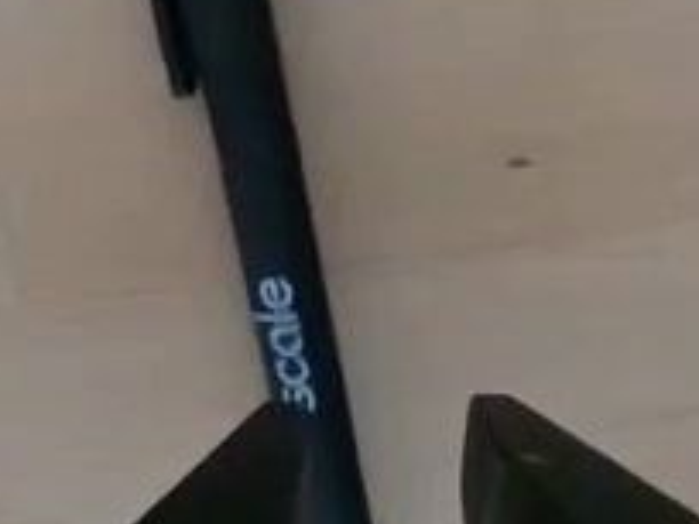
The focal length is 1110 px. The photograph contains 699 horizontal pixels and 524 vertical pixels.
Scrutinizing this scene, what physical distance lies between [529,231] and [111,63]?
5.9 centimetres

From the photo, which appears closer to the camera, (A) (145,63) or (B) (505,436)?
(B) (505,436)

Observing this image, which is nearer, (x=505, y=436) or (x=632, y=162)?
(x=505, y=436)

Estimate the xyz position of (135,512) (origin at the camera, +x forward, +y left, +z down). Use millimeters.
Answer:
(150, 30, 34)

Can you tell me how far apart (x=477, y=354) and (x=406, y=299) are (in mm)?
13

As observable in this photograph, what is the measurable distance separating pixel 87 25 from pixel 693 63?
0.254ft

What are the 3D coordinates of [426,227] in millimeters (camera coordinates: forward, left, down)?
(147, -10, -4)

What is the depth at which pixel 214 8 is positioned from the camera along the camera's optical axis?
0.418 ft

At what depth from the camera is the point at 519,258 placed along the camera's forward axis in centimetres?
15.1

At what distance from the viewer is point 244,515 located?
0.269ft

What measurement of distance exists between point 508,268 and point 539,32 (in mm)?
31

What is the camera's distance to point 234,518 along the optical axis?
7.8 cm

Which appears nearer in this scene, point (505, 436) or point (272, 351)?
point (505, 436)

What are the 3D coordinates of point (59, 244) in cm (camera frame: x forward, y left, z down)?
(14.0, 3.7, -0.2)

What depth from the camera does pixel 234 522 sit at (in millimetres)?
78

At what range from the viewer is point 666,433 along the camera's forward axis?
16.3 centimetres

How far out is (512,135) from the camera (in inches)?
5.73

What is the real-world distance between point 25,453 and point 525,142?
79 millimetres

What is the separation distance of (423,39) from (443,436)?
0.181ft

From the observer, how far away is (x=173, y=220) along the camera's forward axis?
0.464ft

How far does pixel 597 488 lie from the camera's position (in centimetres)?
8.2
